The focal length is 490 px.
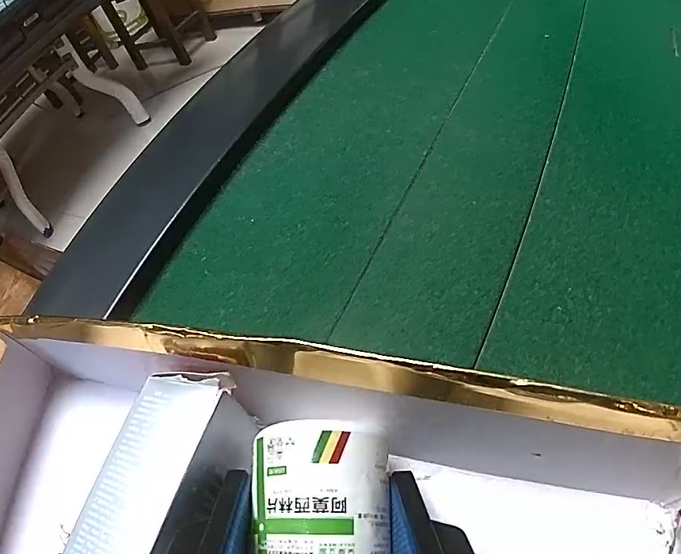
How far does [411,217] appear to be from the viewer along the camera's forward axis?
0.187 metres

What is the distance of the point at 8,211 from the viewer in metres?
1.644

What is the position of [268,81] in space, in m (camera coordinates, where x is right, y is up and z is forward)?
(-0.039, 0.110, 0.256)

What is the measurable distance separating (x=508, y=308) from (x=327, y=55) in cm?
19.0

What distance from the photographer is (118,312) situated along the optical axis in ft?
0.609

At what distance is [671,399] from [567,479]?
0.162 ft

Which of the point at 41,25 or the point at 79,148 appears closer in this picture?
the point at 41,25

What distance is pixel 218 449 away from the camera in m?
0.117

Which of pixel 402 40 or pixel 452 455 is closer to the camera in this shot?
pixel 452 455

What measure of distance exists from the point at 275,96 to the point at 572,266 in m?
0.169

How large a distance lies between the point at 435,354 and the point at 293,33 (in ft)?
0.767

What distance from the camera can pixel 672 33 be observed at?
0.788ft

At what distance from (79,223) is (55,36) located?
24.78 inches

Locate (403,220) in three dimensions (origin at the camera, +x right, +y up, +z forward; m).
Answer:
(0.024, 0.022, 0.187)

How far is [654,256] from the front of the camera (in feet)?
0.511

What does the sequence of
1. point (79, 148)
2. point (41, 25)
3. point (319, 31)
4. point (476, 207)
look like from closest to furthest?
point (476, 207) → point (319, 31) → point (41, 25) → point (79, 148)

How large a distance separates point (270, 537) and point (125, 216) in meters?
0.175

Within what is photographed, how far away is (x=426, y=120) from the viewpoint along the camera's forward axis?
219 mm

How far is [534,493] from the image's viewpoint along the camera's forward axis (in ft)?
0.388

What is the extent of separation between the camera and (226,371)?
12.9 centimetres

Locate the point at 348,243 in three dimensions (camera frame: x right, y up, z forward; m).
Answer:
(0.003, 0.013, 0.186)

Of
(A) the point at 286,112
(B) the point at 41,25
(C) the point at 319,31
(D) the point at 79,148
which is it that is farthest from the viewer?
(D) the point at 79,148

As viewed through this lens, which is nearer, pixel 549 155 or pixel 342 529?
pixel 342 529
